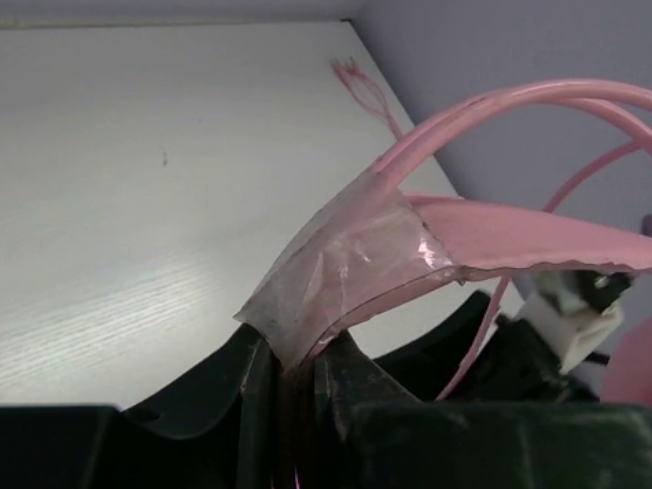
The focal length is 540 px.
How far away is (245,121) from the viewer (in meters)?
0.697

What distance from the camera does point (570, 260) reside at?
0.125 metres

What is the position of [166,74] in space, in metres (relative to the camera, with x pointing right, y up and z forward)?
(-0.196, 0.208, 0.659)

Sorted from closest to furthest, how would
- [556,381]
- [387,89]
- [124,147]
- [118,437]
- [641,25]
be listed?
[118,437], [556,381], [124,147], [641,25], [387,89]

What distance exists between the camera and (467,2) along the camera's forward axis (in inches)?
31.61

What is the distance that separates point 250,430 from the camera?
0.081m

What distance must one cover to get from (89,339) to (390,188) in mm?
425

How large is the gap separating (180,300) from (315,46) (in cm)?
49.7

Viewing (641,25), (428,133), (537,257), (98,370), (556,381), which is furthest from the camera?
(641,25)

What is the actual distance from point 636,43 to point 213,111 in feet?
1.742

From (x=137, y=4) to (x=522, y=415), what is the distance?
72.8cm

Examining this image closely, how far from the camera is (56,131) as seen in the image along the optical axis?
54.7cm

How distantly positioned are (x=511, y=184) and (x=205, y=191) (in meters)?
0.479

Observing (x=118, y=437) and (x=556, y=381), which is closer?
(x=118, y=437)

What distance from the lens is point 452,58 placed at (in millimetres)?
846

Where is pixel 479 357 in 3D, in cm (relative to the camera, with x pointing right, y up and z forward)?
(9.8, -7.2, 34.2)

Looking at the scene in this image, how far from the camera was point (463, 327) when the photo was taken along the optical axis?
343mm

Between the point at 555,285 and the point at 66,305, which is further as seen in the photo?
the point at 66,305

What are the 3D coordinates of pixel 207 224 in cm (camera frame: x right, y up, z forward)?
(-13.1, 2.2, 59.7)

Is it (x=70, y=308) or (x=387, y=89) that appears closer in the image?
(x=70, y=308)

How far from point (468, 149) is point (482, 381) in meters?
0.610

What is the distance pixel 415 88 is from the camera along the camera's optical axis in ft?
2.980

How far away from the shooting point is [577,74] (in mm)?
726
